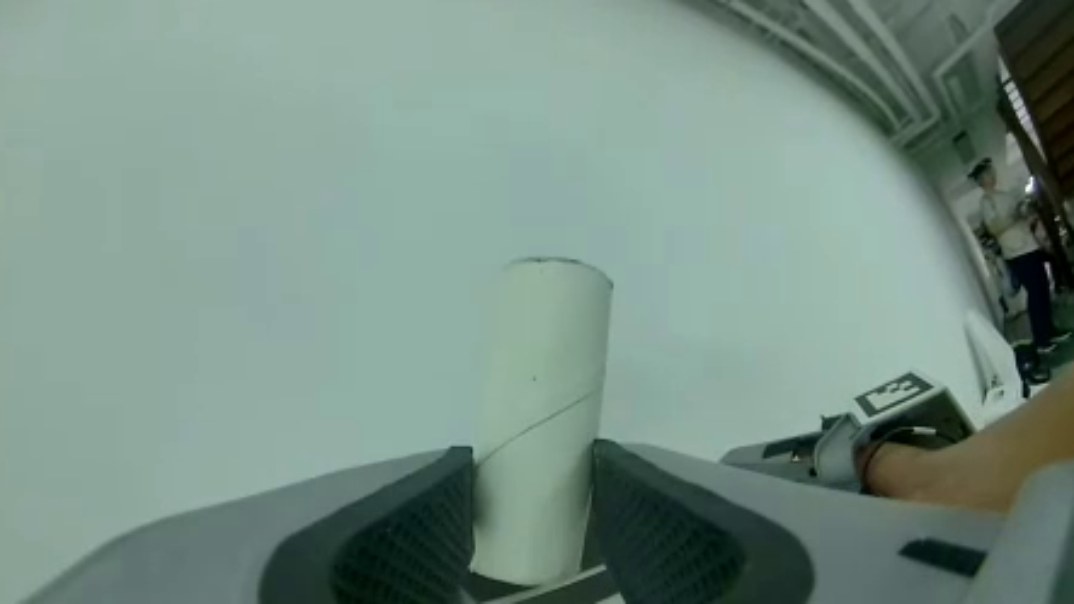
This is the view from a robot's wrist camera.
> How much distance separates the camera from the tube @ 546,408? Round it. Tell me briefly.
Roughly 4 inches.
